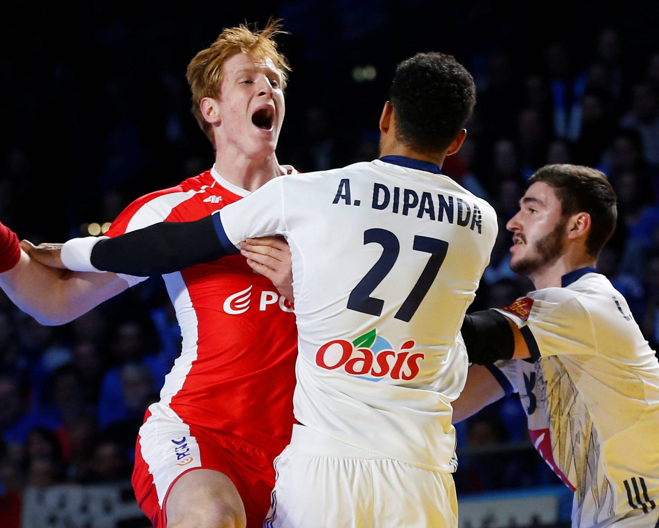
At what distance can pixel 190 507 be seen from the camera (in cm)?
475

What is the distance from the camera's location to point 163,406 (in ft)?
19.3

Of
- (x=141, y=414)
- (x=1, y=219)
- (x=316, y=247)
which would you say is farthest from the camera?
(x=1, y=219)

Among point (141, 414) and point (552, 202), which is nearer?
point (552, 202)

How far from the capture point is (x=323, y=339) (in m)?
4.81

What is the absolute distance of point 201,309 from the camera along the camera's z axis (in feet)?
19.6

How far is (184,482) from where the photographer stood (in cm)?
500

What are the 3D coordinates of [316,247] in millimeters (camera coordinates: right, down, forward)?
(-39, -49, 4750)

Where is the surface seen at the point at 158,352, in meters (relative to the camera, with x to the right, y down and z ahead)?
(-1.49, 0.77, 13.69)

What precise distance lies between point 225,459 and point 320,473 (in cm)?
86

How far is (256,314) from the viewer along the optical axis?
5.84m

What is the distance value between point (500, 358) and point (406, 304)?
1.41m

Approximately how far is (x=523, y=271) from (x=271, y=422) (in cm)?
188

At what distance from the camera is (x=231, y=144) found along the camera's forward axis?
6.64 meters

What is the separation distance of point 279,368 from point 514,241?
6.55ft

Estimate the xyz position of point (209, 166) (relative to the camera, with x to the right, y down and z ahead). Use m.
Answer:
(-1.21, -0.99, 15.91)

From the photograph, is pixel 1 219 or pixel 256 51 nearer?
pixel 256 51

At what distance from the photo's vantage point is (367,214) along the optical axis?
471 cm

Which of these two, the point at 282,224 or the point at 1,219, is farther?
the point at 1,219

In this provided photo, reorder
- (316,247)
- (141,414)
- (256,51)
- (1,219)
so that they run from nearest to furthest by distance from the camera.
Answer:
1. (316,247)
2. (256,51)
3. (141,414)
4. (1,219)

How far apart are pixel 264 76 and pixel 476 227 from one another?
77.3 inches

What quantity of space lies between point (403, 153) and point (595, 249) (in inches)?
88.6

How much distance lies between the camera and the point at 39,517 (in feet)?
36.7
